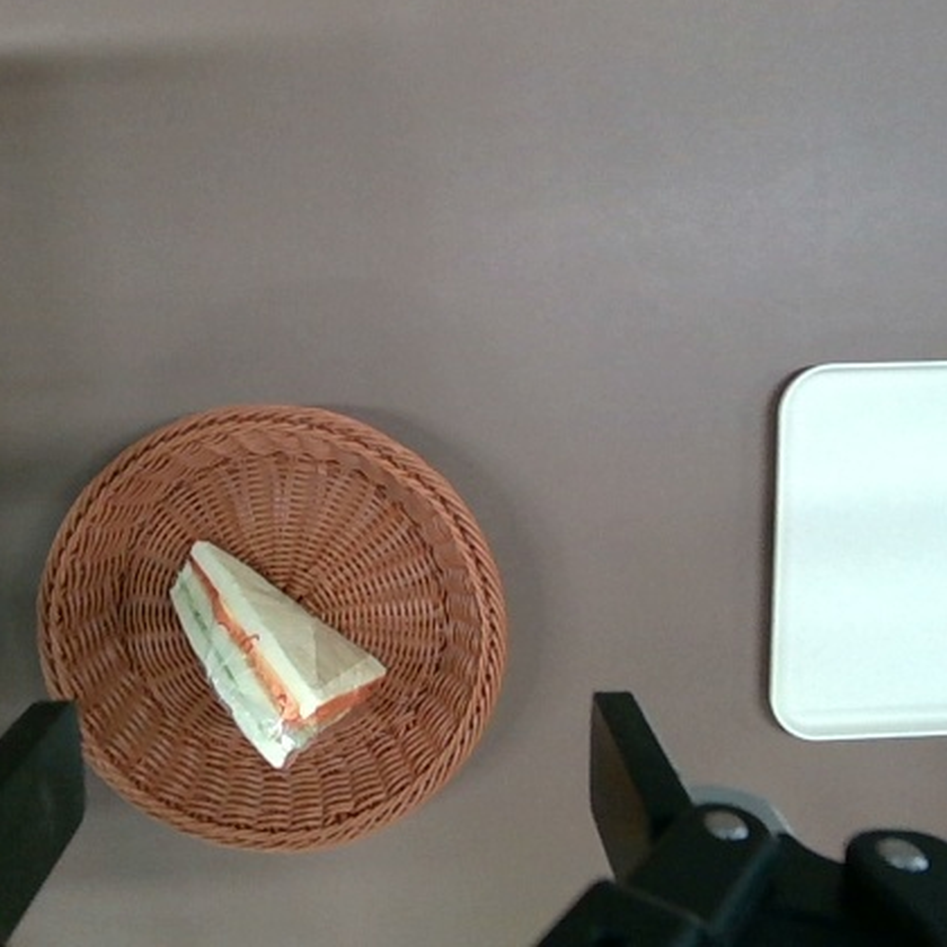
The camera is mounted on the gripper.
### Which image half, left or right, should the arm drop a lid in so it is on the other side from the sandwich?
right

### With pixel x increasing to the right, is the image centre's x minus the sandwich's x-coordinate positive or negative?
positive

